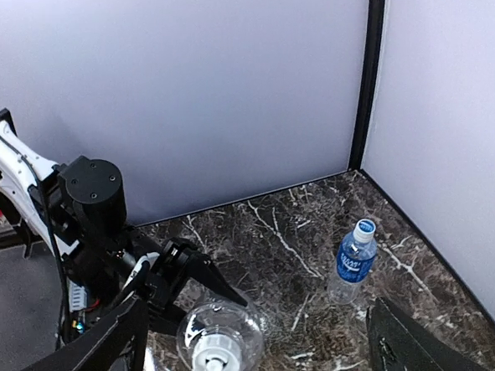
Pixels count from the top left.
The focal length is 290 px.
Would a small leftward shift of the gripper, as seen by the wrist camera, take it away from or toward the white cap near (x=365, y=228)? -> away from
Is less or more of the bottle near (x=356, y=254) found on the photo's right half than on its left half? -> more
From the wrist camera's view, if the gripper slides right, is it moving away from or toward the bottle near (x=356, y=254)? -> toward
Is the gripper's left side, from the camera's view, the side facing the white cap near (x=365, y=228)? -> no
